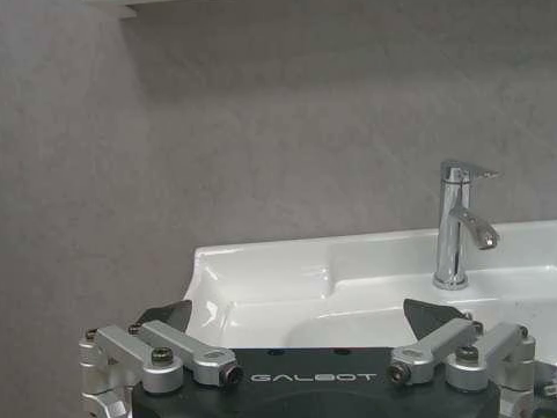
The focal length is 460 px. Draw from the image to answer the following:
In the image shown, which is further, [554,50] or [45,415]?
[45,415]

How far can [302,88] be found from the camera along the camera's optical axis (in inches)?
26.99

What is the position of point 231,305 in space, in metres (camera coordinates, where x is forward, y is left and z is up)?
(0.681, 0.071, -0.143)

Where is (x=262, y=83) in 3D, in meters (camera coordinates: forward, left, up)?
(0.684, 0.024, 0.188)

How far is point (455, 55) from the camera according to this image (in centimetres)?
67.3

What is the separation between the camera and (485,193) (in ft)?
2.390

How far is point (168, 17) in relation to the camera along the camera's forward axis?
66.1 centimetres

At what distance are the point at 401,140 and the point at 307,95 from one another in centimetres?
16.1

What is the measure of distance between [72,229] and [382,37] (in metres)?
0.576

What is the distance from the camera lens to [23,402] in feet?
2.744

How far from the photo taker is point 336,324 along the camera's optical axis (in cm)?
64.3

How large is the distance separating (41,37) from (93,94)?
0.109m

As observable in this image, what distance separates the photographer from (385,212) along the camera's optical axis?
2.416ft

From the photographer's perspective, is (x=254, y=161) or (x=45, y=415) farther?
(x=45, y=415)

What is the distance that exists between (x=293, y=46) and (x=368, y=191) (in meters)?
0.251

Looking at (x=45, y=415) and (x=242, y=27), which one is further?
(x=45, y=415)

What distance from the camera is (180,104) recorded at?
693 mm

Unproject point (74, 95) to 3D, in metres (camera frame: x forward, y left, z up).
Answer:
(0.692, 0.312, 0.174)

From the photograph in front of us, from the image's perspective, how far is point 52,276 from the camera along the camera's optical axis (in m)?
0.771

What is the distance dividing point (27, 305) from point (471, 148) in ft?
2.578

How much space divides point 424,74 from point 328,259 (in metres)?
0.317
